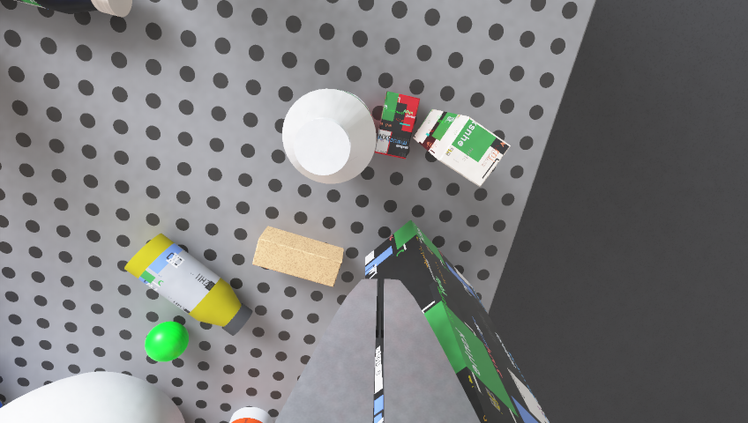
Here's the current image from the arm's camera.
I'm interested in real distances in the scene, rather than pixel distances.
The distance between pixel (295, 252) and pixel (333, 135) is 16.9 centimeters.
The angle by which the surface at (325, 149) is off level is 0 deg.
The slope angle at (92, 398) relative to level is 78 deg.
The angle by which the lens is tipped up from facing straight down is 18 deg.
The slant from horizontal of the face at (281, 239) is 90 deg.
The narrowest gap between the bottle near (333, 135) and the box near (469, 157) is 3.8 centimeters.
